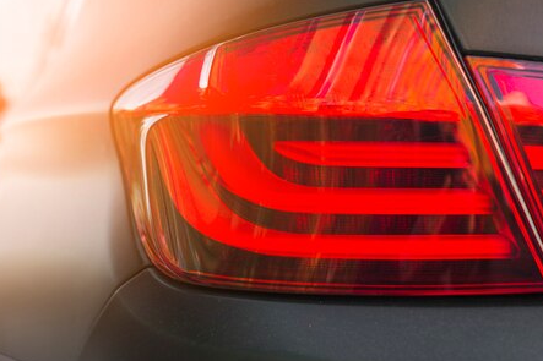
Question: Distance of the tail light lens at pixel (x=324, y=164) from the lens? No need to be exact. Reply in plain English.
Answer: I'd estimate 1006mm.

